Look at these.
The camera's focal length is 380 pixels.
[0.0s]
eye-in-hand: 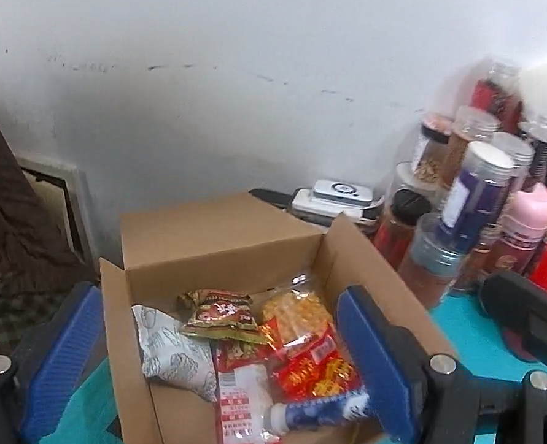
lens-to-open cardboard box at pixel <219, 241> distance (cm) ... 42.9
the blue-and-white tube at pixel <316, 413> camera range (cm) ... 30.6
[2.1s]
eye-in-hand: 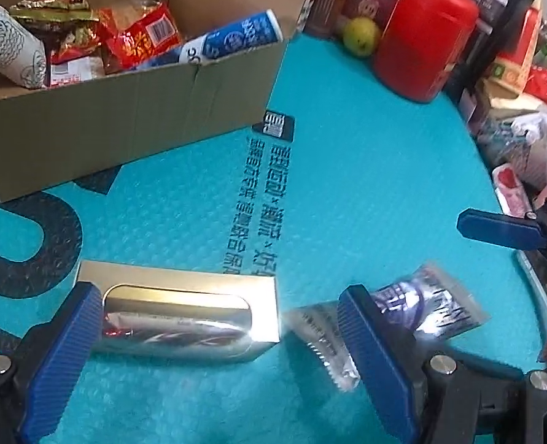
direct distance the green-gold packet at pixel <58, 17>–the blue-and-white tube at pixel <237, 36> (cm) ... 17.2
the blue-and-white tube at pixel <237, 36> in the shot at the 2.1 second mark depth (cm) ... 25.1
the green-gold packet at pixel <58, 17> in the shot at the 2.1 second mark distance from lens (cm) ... 26.1
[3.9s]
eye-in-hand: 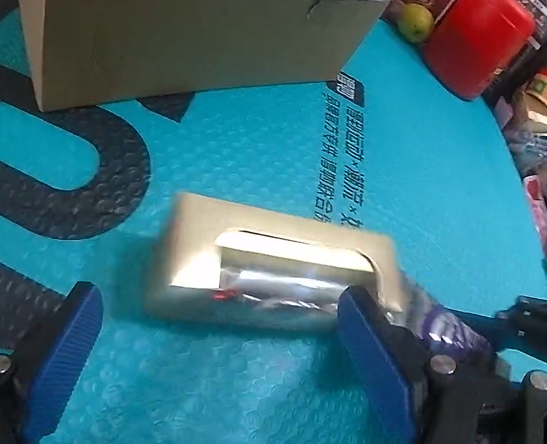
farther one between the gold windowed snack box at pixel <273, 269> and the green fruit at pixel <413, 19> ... green fruit
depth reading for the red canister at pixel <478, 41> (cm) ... 36.9
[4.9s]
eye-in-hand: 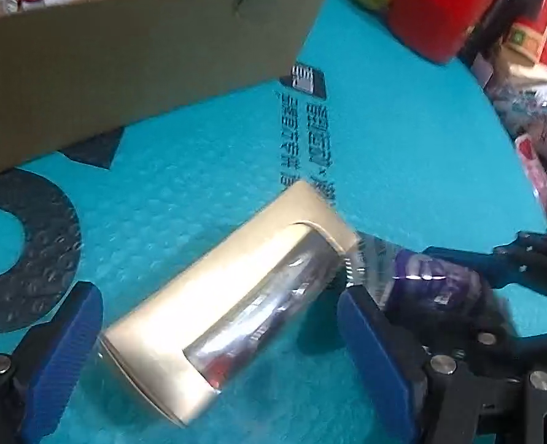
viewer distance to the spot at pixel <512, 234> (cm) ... 28.3
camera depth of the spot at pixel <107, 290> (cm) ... 14.3
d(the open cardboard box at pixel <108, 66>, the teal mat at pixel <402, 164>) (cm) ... 20.8
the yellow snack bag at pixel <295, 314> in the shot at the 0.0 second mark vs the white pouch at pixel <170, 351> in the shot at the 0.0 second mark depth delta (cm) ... 9.8
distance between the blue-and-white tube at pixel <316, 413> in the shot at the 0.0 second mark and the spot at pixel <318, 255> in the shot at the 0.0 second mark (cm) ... 20.2
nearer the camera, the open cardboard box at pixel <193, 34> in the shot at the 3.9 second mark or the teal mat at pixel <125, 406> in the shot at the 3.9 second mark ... teal mat
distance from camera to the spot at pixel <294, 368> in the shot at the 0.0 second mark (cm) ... 34.9
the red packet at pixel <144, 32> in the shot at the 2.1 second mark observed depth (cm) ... 29.3
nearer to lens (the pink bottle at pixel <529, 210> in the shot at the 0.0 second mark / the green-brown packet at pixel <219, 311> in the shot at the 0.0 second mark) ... green-brown packet
